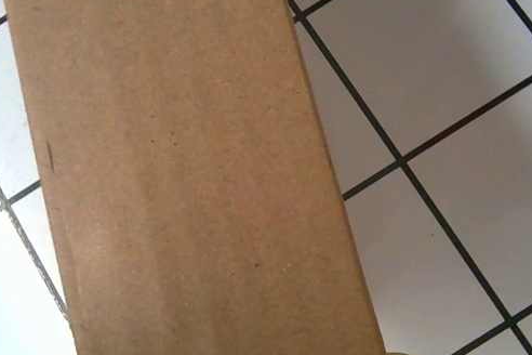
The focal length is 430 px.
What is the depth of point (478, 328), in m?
0.219
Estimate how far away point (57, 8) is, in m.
0.078
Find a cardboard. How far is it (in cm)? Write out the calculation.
Position in the image: (224, 324)
Edge pixels: (58, 252), (336, 183)
Apparent span = √((336 − 58)² + (252 − 183)²) = 286 px
Real span ≈ 4.9 cm
Distance from the camera = focal length × real span ÷ apparent span = 430 × 4.9 ÷ 286 = 7.4 cm
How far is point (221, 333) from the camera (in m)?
0.070
